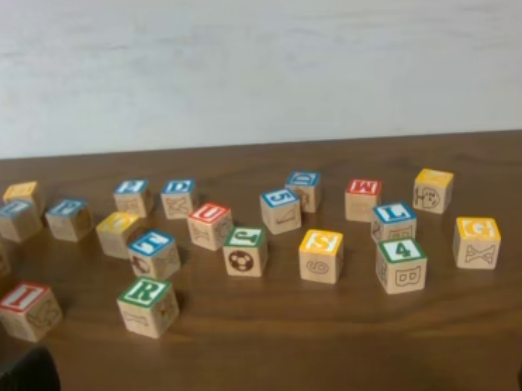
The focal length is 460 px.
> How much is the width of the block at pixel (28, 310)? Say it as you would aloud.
Four centimetres
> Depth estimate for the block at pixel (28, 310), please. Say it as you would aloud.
Thirty-three centimetres
